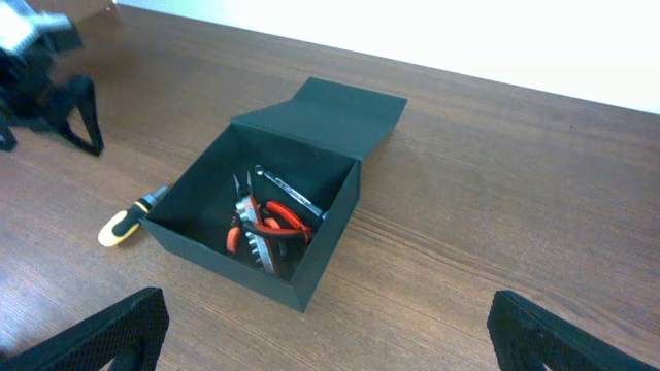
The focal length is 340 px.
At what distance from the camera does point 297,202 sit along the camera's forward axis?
1.575 feet

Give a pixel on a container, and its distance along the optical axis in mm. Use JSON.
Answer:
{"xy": [248, 270], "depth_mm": 347}

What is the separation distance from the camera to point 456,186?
0.488 meters

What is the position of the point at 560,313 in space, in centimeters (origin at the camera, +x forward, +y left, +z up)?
(36.9, -26.0, -14.5)

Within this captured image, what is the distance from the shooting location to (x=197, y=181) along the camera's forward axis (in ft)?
1.476

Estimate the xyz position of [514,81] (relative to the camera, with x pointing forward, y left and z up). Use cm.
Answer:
(63.1, -35.6, 19.5)

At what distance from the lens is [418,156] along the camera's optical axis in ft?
1.734

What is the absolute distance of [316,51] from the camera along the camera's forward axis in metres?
0.739

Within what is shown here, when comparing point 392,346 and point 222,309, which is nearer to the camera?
point 392,346

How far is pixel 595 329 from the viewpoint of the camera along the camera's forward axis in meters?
0.358

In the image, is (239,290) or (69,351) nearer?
(69,351)

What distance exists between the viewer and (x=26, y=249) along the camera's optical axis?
454mm

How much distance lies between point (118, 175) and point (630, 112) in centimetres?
86.4

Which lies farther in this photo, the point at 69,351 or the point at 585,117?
the point at 585,117

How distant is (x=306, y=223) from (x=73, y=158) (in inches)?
16.77

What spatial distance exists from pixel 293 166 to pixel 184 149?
0.206 m

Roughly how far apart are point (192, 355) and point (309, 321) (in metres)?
0.132

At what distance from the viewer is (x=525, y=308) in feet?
0.261
